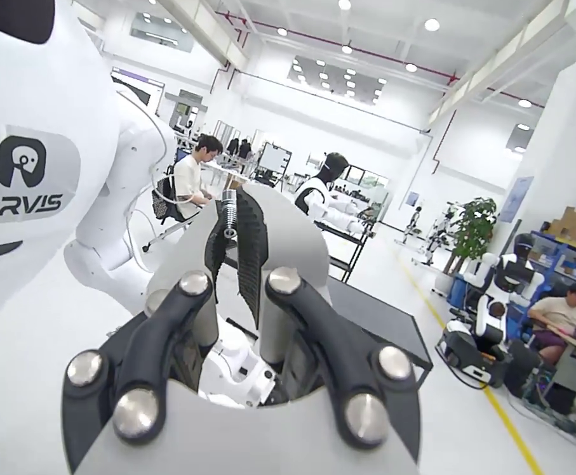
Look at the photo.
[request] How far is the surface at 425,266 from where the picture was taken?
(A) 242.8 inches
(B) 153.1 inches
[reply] (A)
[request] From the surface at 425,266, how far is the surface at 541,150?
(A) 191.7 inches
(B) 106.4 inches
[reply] (B)
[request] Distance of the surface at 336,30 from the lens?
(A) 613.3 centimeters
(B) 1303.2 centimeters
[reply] (A)
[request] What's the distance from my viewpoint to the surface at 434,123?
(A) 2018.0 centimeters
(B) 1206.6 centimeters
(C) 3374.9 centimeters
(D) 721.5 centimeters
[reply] (D)
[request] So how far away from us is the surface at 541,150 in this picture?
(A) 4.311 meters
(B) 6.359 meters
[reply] (A)
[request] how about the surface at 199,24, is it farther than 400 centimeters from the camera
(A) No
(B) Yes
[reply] (B)
